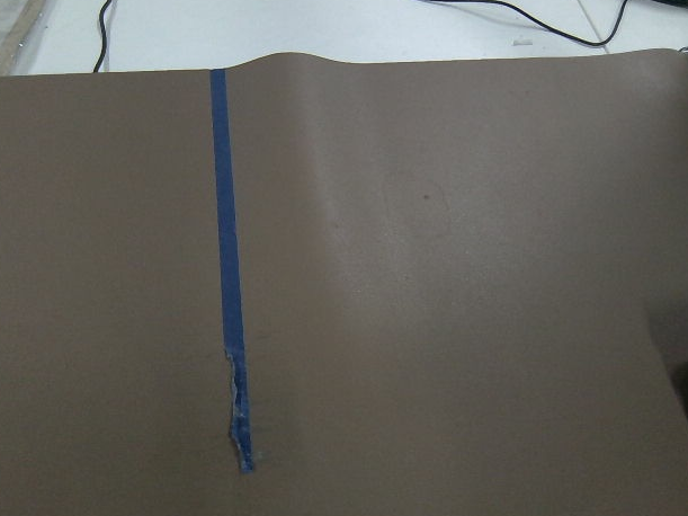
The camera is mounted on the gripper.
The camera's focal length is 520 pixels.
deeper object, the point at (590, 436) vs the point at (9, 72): The point at (9, 72)
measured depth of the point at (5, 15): 19.4 in
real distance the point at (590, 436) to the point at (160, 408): 8.3 in
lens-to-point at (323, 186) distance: 12.6 in
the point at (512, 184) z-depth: 13.2 in
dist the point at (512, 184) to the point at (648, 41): 15.6 in
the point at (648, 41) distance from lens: 23.1 in
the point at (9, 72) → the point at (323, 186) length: 13.5 in
